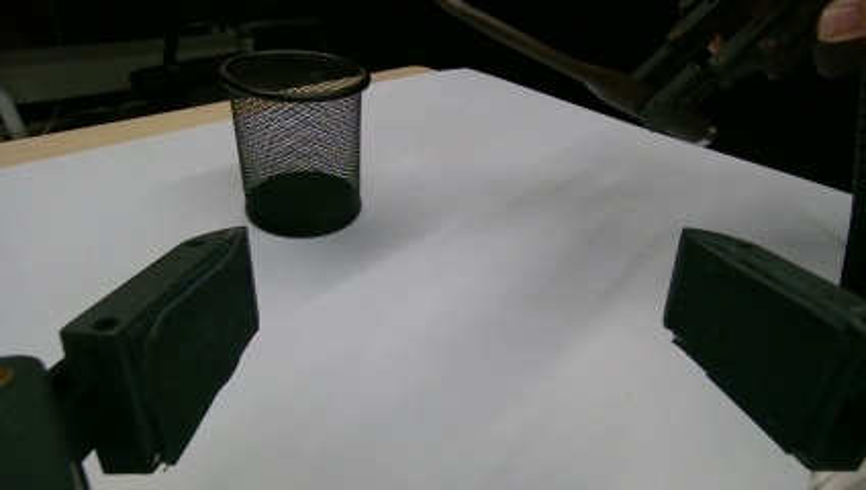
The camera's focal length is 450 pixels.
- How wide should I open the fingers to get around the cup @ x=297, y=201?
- around 0.073 meters
